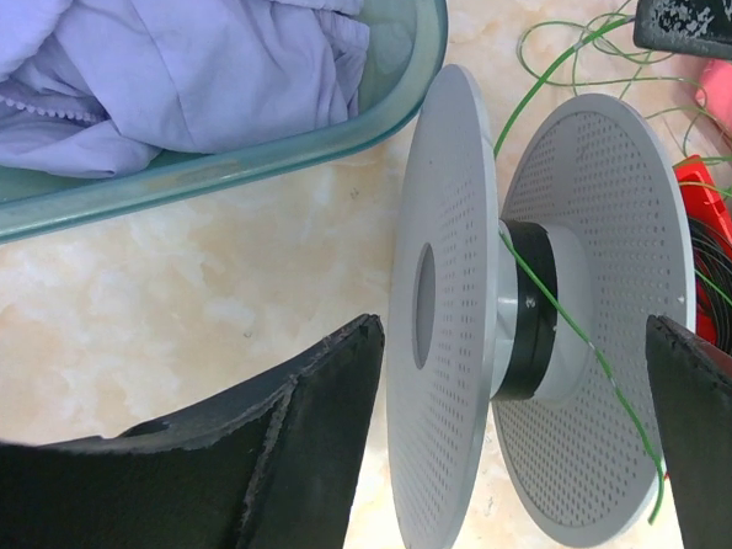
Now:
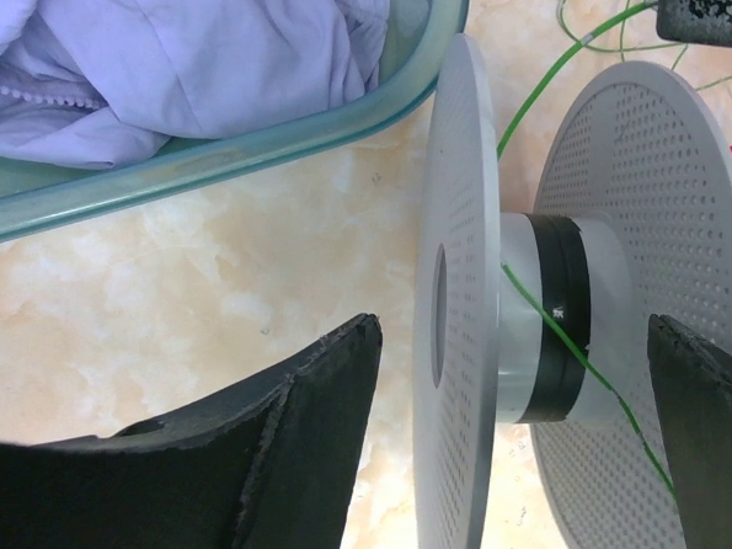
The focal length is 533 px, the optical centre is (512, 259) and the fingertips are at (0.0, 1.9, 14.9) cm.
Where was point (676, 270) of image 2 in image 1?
[629, 258]
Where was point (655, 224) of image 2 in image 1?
[611, 226]
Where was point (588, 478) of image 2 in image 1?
[549, 452]
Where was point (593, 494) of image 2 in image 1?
[555, 465]
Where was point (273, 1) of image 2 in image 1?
[268, 31]
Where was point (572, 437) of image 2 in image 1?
[531, 415]
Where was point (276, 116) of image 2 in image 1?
[267, 134]
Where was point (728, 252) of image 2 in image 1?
[671, 250]
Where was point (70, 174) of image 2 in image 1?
[62, 183]
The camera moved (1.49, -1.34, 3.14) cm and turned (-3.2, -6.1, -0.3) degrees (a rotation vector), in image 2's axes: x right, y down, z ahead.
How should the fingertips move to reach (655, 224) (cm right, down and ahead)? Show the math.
In image 1: (611, 226)
Lens distortion: small
Corrected for the turn = (611, 226) rotated by (3.2, 6.1, 0.3) degrees = (672, 195)
Shift in y = 195 - 224 = -29 px
Pixels from centre = 195 - 259 = -64 px
Depth = (focal length * move down - pixels from centre * move ahead) / shift = (533 * (-1.34) - (-64) * 3.14) / (-29) = (-714.22 - (-200.96)) / (-29) = -513.26 / (-29) = 17.7 cm
Right of the camera = (x - centre x) * depth / focal length = (655 - 512) * 17.7 / 533 = 4.7 cm
Down from the camera = (y - centre y) * depth / focal length = (224 - 259) * 17.7 / 533 = -1.2 cm
From the fingertips = (right, down, depth) - fingertips = (4.7, -1.2, 17.7) - (0.0, 1.9, 14.9) = (4.7, -3.1, 2.8) cm
Would closing now pinch that exact spot? no
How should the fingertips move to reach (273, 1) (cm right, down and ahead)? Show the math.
In image 1: (268, 31)
Lens distortion: small
Corrected for the turn = (268, 31) rotated by (3.2, 6.1, 0.3) degrees = (330, 4)
Shift in x = 330 - 273 = 57 px
Pixels from centre = 330 - 512 = -182 px
Depth = (focal length * move right - pixels from centre * move ahead) / shift = (533 * 1.49 - (-182) * 3.14) / 57 = (794.17 - (-571.48)) / 57 = 1365.65 / 57 = 24.0 cm
Right of the camera ~ -10.9 cm
Down from the camera ~ -11.7 cm
From the fingertips = (right, down, depth) - fingertips = (-10.9, -11.7, 24.0) - (0.0, 1.9, 14.9) = (-10.9, -13.6, 9.1) cm
Would closing now pinch that exact spot? no
